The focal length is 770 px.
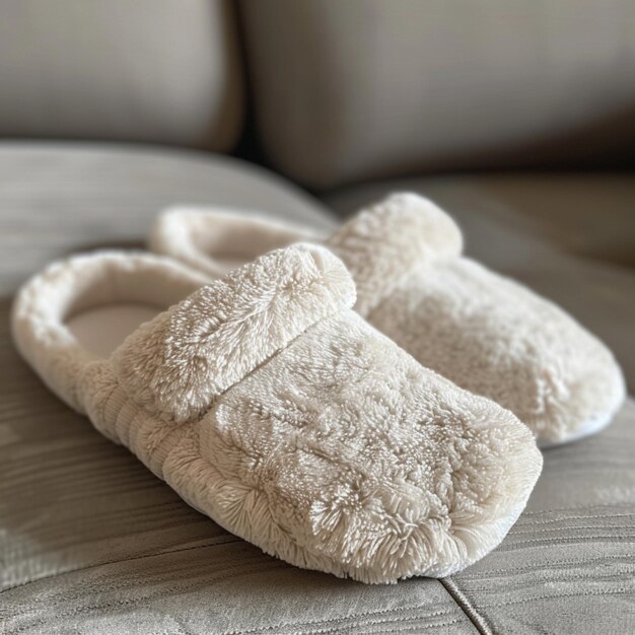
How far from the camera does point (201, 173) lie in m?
1.01

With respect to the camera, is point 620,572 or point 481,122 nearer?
point 620,572

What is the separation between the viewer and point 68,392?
55 cm

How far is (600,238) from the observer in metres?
1.01

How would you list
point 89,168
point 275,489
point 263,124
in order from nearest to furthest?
point 275,489 < point 89,168 < point 263,124

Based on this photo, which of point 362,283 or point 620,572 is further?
point 362,283

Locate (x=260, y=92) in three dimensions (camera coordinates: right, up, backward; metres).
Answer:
(-0.08, 0.32, -1.11)

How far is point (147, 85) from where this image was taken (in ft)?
3.41

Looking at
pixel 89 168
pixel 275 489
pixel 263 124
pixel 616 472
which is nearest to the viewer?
pixel 275 489

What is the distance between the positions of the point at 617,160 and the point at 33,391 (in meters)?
1.00

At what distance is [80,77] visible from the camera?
3.30 ft

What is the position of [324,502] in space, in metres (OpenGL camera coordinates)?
(0.00, -0.10, -0.40)

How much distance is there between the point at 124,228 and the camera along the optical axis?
86 centimetres

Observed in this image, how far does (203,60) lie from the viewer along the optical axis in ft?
3.50

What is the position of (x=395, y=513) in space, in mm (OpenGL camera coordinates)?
(40, -102, -399)

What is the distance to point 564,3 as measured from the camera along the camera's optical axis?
1.12 meters

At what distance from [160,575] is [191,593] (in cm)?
2

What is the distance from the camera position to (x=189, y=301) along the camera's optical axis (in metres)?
0.47

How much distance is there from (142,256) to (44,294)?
10 cm

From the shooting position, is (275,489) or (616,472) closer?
(275,489)

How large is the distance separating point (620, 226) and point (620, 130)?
25 centimetres

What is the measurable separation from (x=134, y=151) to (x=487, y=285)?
1.97ft

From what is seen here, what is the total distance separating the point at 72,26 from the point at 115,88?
90 millimetres
